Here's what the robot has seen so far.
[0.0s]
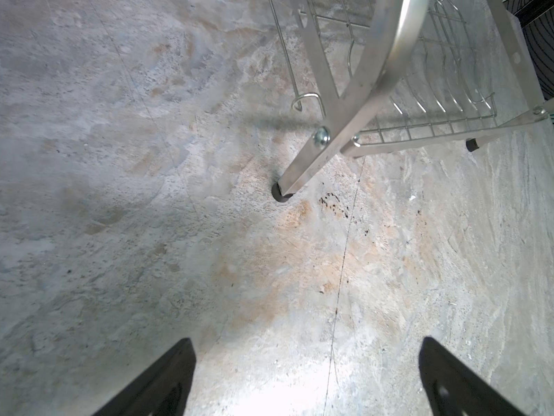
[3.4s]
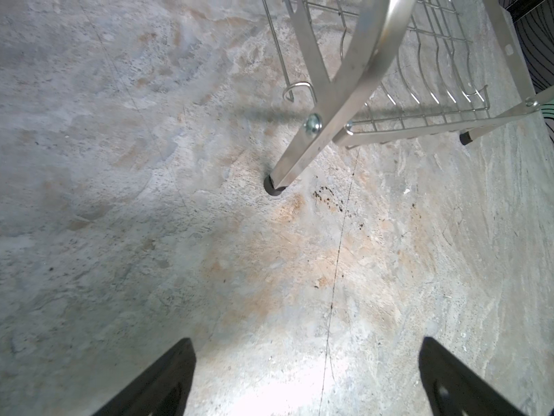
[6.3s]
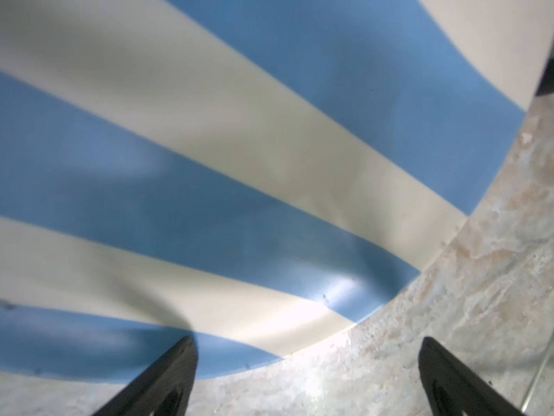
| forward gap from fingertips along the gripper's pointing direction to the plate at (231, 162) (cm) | 2.5 |
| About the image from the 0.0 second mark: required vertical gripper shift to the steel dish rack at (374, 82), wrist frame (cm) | up by 8.9 |
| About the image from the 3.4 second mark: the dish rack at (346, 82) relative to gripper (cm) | right by 1.6, up by 8.9 and forward by 3.5 |
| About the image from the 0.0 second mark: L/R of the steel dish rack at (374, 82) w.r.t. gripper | right |
